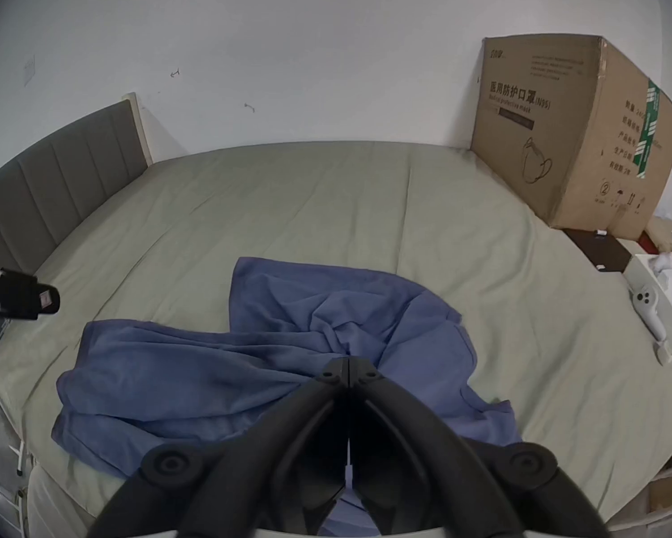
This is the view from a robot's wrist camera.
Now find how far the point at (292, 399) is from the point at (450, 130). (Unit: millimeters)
1114 mm

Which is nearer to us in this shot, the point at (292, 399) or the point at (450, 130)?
the point at (292, 399)

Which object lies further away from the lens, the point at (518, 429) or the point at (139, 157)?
the point at (139, 157)

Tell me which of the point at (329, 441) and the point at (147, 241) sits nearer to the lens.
the point at (329, 441)

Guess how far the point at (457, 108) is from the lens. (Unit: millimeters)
805 mm

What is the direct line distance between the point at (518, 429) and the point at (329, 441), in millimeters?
258 mm

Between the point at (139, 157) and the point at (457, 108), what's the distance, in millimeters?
1419 mm

